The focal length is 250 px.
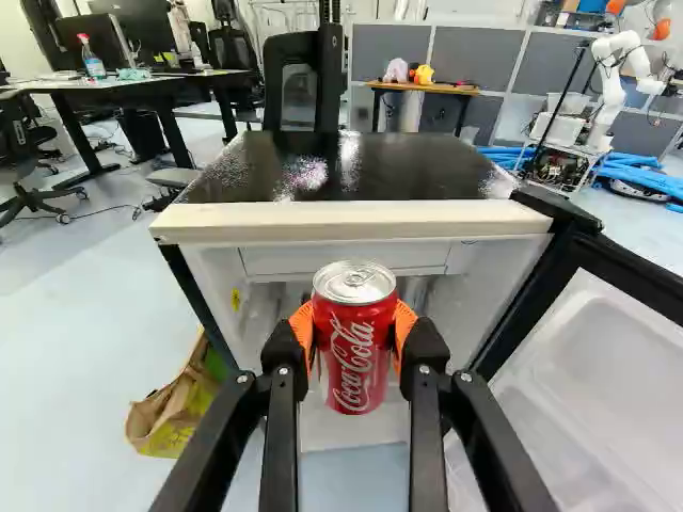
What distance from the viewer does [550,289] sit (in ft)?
1.02

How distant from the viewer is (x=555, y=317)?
287 millimetres

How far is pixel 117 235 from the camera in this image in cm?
159.6

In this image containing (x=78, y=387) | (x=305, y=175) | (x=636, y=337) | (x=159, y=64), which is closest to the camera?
(x=636, y=337)

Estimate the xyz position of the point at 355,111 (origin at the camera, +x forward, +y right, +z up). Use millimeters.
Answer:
(3055, 59, 1898)

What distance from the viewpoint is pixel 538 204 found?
29.8 cm

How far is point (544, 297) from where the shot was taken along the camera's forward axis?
31.9 cm

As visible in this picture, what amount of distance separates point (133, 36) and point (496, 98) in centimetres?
309.7

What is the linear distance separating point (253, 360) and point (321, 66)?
0.72 meters

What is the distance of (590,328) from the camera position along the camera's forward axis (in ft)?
0.88

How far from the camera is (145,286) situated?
1265mm

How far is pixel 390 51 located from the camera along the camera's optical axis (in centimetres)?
255.0

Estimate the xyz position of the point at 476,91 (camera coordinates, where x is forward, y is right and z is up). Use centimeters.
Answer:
(226.0, 113.3, 160.0)

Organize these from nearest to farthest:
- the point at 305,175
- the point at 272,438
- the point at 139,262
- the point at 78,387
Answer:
the point at 272,438, the point at 305,175, the point at 78,387, the point at 139,262

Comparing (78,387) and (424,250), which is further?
(78,387)

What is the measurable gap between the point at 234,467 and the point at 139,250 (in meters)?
1.84

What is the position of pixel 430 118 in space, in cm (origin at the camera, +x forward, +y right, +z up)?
(282.3, 89.2, 167.3)

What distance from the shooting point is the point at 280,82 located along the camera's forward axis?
2.002ft

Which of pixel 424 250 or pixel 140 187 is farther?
pixel 140 187

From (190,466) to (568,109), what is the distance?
3068 mm

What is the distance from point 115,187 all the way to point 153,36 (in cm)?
121.4

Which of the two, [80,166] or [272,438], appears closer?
[272,438]

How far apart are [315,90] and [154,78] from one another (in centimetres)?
142.8
